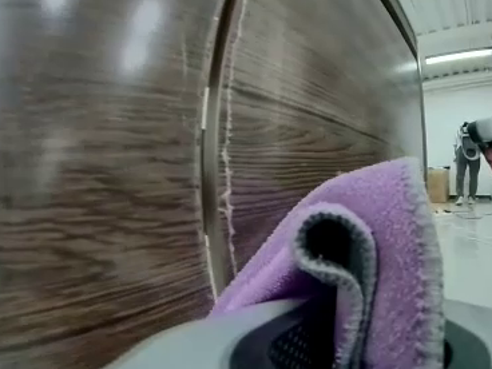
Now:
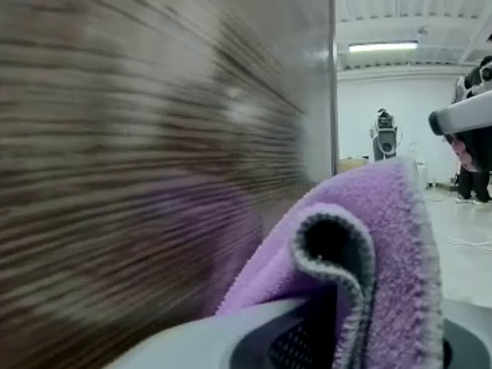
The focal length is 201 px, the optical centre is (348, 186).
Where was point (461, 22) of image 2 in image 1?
out of view
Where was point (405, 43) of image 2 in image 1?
[481, 50]
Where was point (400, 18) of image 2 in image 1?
[472, 25]
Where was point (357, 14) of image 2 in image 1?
[430, 27]
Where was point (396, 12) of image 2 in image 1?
[467, 21]
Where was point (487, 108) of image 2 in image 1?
moved
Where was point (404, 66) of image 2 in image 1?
[482, 72]
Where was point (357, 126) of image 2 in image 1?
[441, 135]
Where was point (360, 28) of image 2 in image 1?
[435, 40]
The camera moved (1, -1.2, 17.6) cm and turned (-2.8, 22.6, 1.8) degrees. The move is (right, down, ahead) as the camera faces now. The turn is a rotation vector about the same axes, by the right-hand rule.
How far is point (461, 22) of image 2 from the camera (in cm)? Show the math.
Match in image 1: out of view, so can't triangulate
Depth by eye ≈ 250.8 cm
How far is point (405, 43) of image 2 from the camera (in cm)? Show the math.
Match in image 1: (481, 50)
Lens distortion: too large to triangulate
Depth by eye ≈ 295.9 cm
